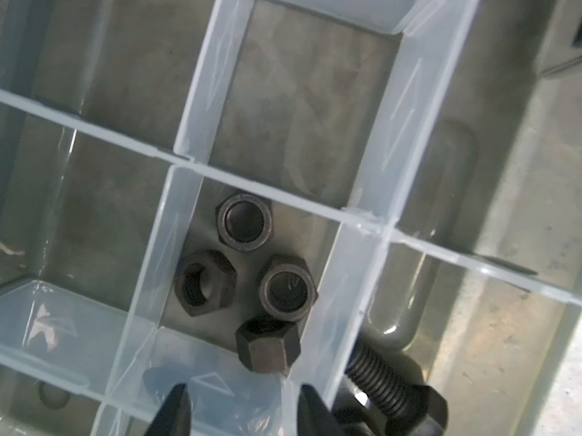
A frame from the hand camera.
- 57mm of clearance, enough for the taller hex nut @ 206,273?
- yes
